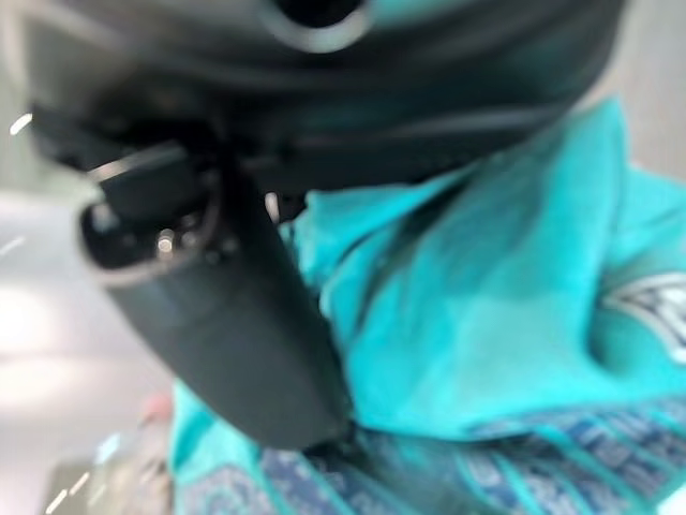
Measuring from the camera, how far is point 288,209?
13.1 cm

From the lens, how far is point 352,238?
9.9 cm

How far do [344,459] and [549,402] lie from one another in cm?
5.5

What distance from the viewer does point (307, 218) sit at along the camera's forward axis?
0.361 ft

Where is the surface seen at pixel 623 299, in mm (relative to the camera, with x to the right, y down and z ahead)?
(76, 8, 87)

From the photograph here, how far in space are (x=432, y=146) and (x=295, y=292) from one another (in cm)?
4.3

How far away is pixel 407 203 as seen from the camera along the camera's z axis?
0.314 ft

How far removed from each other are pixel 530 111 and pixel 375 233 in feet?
0.159

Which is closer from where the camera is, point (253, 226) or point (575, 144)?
point (253, 226)

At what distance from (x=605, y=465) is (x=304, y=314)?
0.270 feet

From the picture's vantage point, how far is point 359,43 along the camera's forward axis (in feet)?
0.161

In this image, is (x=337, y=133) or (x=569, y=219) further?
(x=569, y=219)

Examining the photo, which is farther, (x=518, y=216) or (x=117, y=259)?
(x=518, y=216)

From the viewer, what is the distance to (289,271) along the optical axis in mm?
73

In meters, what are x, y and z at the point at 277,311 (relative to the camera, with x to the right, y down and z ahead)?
(-0.014, 0.009, 0.069)

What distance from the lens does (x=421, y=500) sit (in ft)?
0.268

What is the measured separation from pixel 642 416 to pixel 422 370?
5.2cm

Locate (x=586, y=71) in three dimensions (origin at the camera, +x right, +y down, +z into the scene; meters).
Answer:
(0.045, -0.036, 0.059)

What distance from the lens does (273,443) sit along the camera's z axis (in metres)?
0.086

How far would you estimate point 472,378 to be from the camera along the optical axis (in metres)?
0.080

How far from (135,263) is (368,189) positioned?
59 mm
